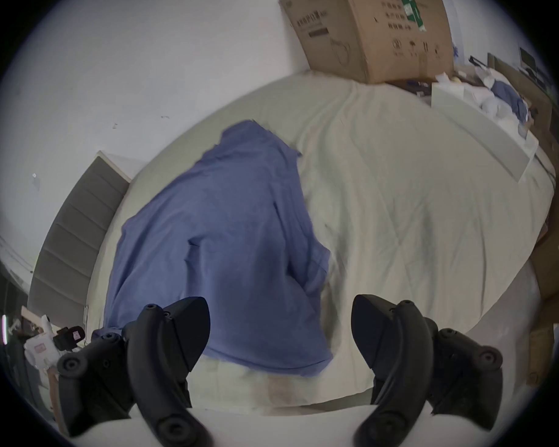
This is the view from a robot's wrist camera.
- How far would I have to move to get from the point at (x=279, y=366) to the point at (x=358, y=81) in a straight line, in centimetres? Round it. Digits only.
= 76
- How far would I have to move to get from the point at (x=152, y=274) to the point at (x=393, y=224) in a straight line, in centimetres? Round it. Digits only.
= 44
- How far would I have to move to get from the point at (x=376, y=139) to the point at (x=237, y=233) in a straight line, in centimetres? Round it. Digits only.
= 29
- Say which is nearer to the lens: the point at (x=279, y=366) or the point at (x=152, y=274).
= point at (x=279, y=366)
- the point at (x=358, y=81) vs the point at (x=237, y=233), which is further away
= point at (x=358, y=81)
